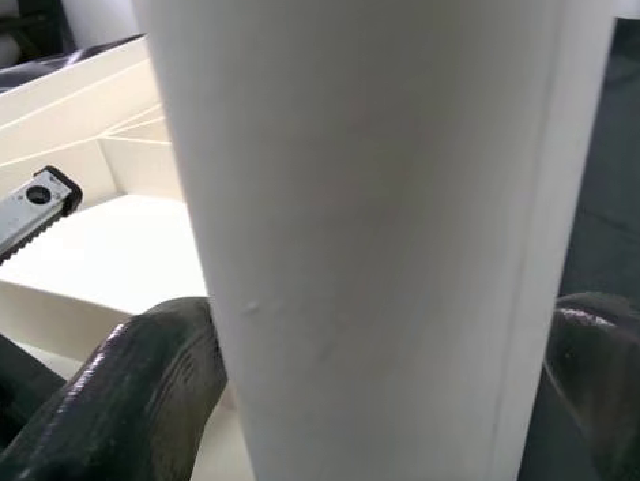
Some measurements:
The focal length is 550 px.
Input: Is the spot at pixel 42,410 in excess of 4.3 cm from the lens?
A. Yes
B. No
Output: A.
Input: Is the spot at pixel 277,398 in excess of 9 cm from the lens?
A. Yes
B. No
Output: B.
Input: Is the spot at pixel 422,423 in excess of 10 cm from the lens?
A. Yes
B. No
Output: B.
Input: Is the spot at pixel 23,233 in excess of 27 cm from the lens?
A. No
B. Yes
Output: A.
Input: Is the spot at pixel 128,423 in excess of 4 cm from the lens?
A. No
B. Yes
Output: B.
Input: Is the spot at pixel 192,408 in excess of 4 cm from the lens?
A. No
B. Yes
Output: B.
